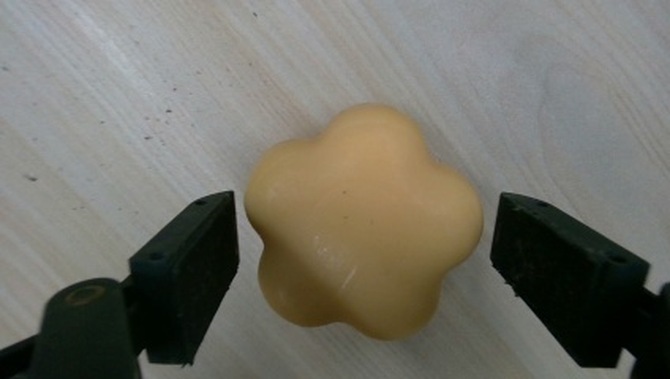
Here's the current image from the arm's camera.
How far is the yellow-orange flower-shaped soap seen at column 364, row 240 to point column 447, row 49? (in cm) 7.1 cm
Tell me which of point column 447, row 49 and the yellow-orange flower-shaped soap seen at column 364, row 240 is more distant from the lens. point column 447, row 49
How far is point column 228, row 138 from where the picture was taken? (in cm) 11.7 cm
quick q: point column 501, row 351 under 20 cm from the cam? yep
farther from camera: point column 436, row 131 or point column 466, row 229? point column 436, row 131
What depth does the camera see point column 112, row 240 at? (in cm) 12.5 cm
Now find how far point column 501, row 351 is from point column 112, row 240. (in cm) 15.1 cm
